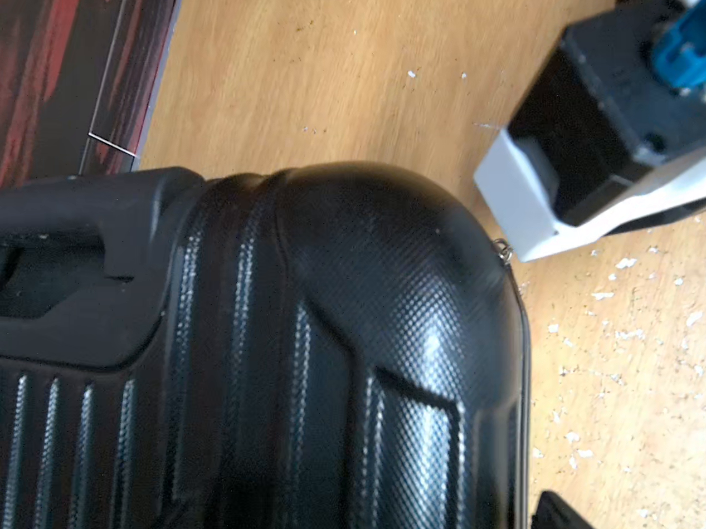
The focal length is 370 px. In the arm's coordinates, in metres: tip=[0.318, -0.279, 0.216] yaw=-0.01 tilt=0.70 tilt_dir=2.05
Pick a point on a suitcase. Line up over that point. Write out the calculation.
Suitcase: at (170, 401)
Where the gripper would land: (352, 505)
Offset right in the image ≈ -0.054 m
Offset up in the image ≈ 0.022 m
Image right, in the arm's axes = (cos(yaw), sin(yaw)) = (cos(-0.01), sin(-0.01)) = (1.000, -0.010)
Image up, in the arm's axes = (-sin(yaw), cos(yaw)) = (0.010, 1.000)
Move = offset right × image right + offset up × image up = -0.054 × (1.000, -0.010) + 0.022 × (0.010, 1.000) = (-0.054, 0.023) m
Goal = tip + move = (0.318, -0.279) + (-0.054, 0.023) = (0.264, -0.256) m
Length of the move = √((-0.054)² + 0.023²) = 0.059 m
Lined up before moving (within 0.02 m)? 0.059 ≥ 0.02, so no
